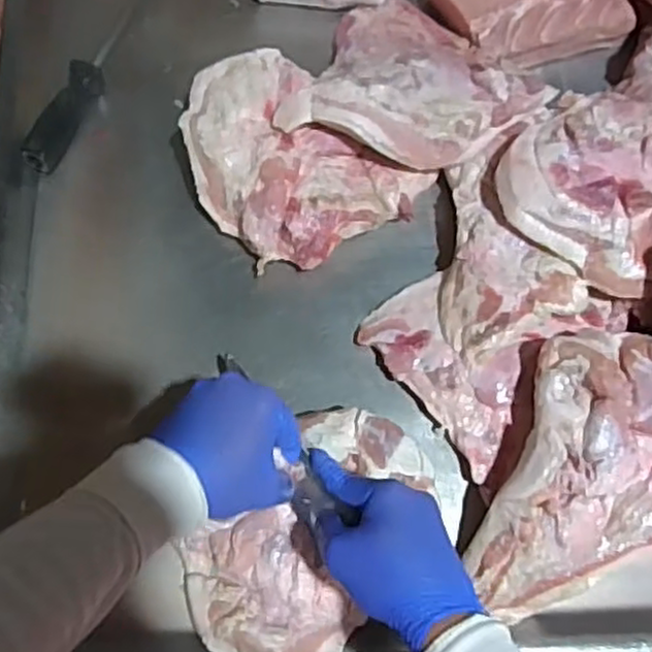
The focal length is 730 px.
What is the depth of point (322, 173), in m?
0.654
